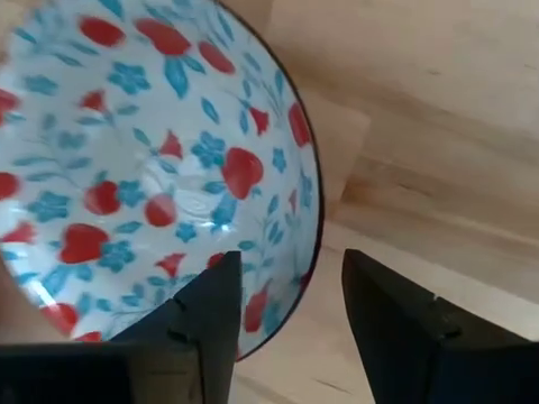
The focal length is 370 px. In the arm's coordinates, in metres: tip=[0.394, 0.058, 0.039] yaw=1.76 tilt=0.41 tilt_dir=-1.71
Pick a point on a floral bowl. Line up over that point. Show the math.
Floral bowl: at (148, 168)
Going straight down, the gripper lands at: (297, 266)
Offset right in the image ≈ -0.074 m
Offset up in the image ≈ 0.022 m
Image right, in the arm's axes = (cos(yaw), sin(yaw)) = (cos(1.76), sin(1.76)) = (-0.188, 0.982)
Image up, in the arm's axes = (-sin(yaw), cos(yaw)) = (-0.982, -0.188)
Move = offset right × image right + offset up × image up = -0.074 × (-0.188, 0.982) + 0.022 × (-0.982, -0.188) = (-0.008, -0.077) m
Target = tip + move = (0.394, 0.058) + (-0.008, -0.077) = (0.386, -0.019) m
Distance to move = √((-0.008)² + (-0.077)²) = 0.077 m
Lined up before the move (within 0.02 m)? 0.077 ≥ 0.02, so no
